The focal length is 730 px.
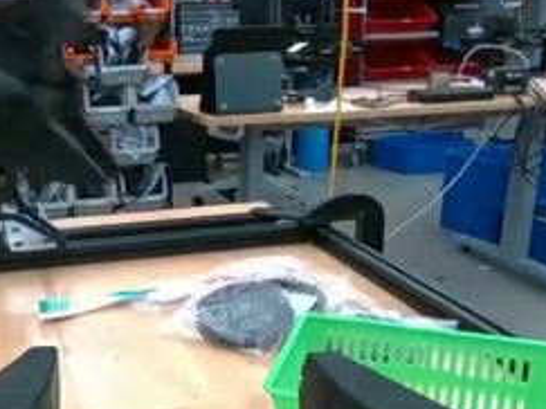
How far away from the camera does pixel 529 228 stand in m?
3.334

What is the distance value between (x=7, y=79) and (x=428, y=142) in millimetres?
4020

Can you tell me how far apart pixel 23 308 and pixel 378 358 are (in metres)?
0.314

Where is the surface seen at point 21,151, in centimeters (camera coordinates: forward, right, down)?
(46.0, -16.4, -3.5)

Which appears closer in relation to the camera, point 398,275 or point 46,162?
point 46,162

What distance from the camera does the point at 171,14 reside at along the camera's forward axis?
243.5 centimetres

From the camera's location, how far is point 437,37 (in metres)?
3.719

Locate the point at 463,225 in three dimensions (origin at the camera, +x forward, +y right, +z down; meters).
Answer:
(3.749, 0.867, 0.110)

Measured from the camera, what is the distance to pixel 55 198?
7.507ft

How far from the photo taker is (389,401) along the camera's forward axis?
0.089m

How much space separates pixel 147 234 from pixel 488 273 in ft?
8.907

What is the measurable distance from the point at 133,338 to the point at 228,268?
0.182 meters

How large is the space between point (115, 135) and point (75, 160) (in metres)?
2.071

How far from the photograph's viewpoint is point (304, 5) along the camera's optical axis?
4.151 metres

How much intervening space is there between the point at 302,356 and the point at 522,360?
12.6cm

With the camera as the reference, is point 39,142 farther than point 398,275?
No

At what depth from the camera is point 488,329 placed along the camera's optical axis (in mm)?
592

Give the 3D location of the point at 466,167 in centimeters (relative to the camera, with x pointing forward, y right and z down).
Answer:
(365.3, 84.9, -16.1)

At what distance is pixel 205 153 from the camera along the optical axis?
3.473 m

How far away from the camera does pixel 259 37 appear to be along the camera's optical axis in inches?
95.99
